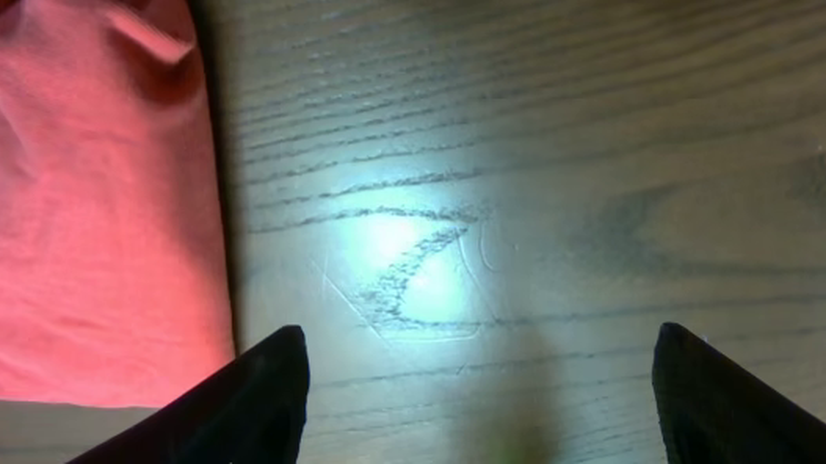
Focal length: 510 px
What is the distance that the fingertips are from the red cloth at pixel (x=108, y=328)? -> Around 0.174 meters
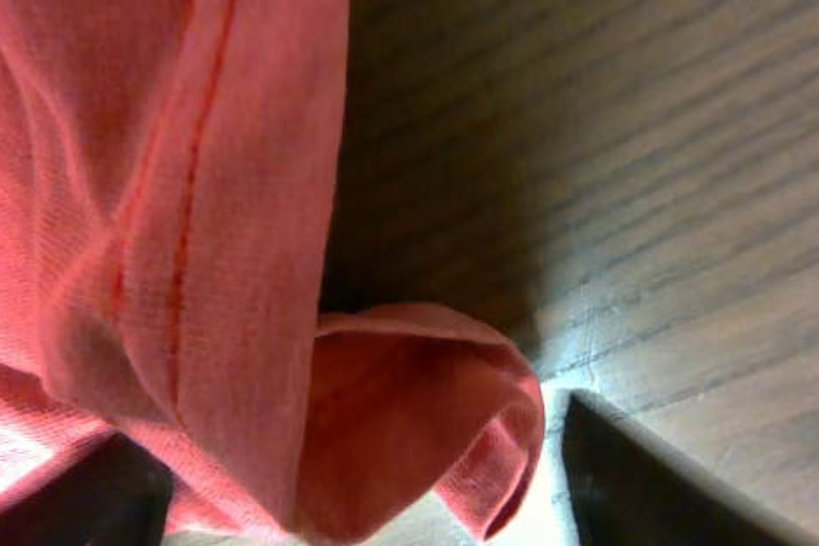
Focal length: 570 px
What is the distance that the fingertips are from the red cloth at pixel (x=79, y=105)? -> Around 0.066 meters
